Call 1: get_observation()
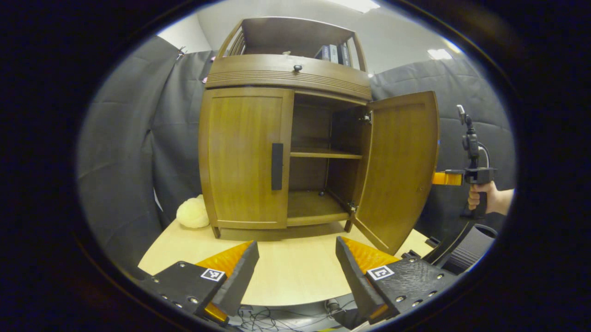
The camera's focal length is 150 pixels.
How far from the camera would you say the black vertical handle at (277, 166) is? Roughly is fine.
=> Roughly 0.43 meters.
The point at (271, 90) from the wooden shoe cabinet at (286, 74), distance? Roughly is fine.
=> Around 0.09 meters, point to point.
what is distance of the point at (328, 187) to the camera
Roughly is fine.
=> It's about 0.87 meters away.
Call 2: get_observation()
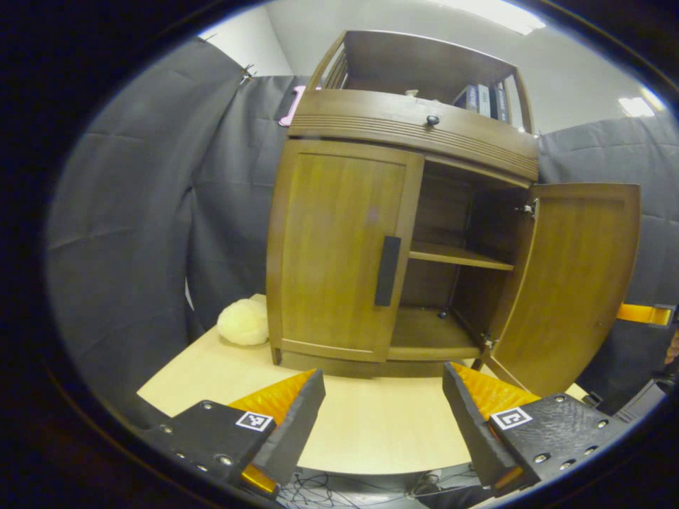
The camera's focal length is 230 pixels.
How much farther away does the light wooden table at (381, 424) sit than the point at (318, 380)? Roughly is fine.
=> Estimated 0.23 meters.
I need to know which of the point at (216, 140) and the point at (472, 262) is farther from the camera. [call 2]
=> The point at (216, 140) lies farther out.
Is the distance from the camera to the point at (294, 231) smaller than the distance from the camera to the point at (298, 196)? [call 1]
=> yes
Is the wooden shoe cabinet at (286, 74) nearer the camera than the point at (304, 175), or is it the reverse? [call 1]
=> The wooden shoe cabinet at (286, 74) is closer.
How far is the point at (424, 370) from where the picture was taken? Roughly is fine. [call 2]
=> The point at (424, 370) sits about 0.58 meters away.
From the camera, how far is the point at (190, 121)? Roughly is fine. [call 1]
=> 0.79 meters.
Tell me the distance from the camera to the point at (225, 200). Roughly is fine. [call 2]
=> That's 0.95 meters.
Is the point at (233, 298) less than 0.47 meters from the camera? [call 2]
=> no
